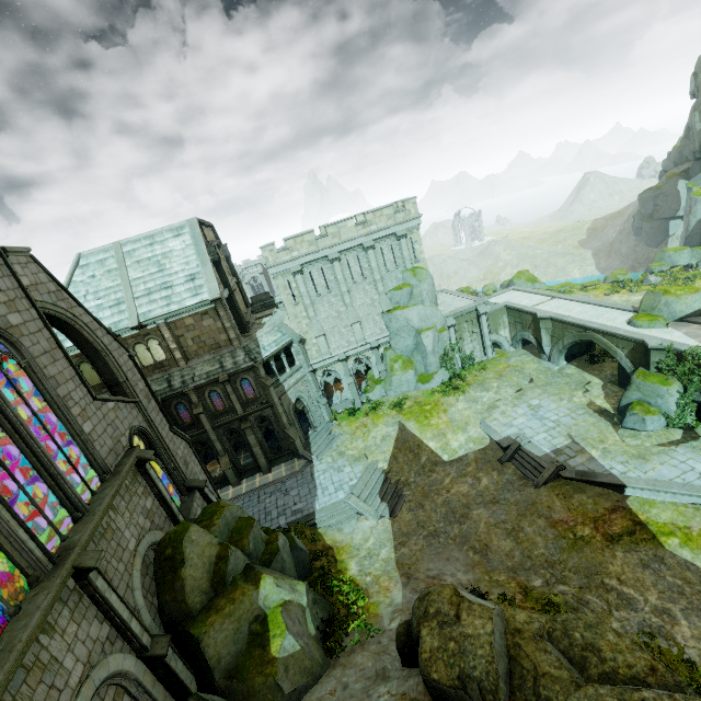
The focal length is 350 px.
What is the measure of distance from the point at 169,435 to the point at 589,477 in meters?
24.4

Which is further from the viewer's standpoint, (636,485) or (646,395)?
(646,395)

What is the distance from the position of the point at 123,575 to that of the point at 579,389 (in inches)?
1201

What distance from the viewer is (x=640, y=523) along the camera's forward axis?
58.8ft

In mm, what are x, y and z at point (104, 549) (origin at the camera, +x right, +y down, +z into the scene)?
(-8512, 6882, 12133)

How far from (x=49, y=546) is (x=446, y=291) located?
37797 millimetres

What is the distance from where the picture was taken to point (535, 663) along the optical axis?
9.05m

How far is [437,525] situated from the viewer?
2170 centimetres

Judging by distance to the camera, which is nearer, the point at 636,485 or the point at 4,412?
the point at 4,412

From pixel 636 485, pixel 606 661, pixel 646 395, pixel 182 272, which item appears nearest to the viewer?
pixel 606 661

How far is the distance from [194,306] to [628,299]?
145 feet

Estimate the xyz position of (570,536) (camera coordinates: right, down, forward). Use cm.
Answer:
(1163, 983, 1856)

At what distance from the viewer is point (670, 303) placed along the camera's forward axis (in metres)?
23.3

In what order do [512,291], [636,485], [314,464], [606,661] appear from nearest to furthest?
1. [606,661]
2. [636,485]
3. [314,464]
4. [512,291]

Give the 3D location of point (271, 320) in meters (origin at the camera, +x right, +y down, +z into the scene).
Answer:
(-7.50, -2.84, 33.09)

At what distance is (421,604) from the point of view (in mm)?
11758

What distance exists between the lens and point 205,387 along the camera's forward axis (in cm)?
2669

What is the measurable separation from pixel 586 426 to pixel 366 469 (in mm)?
15496

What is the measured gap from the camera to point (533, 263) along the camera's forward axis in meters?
77.0

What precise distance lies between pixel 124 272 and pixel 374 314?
2010cm

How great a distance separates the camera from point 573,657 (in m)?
9.15

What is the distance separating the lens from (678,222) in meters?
60.4

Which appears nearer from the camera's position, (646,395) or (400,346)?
(646,395)
